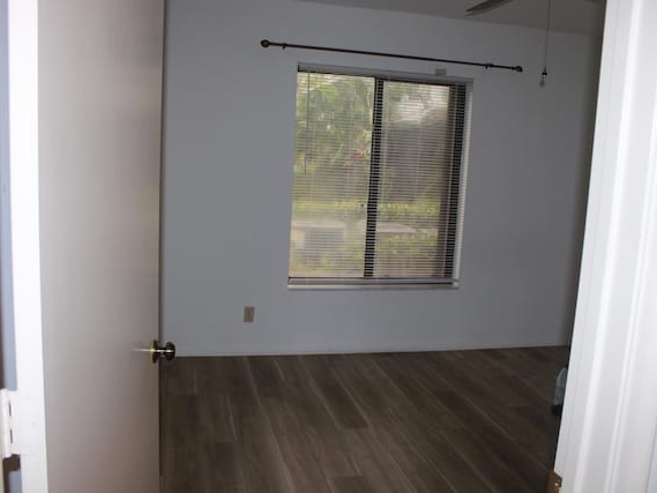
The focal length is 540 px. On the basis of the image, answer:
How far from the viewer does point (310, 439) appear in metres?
2.89

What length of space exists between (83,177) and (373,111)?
3529 mm

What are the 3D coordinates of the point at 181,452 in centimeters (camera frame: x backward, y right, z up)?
(-269, -73, -103)

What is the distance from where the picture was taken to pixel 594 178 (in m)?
0.87

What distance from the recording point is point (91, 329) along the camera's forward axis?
89 cm

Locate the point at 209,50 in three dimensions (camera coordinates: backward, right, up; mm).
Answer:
(-3773, -835, 1376)

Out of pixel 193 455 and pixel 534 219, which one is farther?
pixel 534 219

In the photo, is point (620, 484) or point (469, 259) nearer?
point (620, 484)

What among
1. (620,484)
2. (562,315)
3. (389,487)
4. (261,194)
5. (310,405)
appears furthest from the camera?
(562,315)

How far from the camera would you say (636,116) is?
0.79m

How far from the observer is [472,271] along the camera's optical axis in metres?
4.49

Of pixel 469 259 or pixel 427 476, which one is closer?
pixel 427 476

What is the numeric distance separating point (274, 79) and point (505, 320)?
2.75 meters

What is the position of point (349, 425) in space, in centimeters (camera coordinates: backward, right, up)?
(-308, 12, -102)

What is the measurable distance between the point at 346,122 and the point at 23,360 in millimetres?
3636

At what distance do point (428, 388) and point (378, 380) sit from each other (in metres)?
0.35

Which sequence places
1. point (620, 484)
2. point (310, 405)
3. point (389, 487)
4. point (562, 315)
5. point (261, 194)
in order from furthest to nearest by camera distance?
point (562, 315) > point (261, 194) > point (310, 405) > point (389, 487) > point (620, 484)

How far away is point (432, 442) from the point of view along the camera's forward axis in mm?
2947

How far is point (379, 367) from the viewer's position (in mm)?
4010

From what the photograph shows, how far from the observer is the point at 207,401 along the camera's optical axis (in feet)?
10.8

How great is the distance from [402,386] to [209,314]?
4.89 ft

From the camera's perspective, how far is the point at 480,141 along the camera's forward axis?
436 centimetres

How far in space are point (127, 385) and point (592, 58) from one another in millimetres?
4666
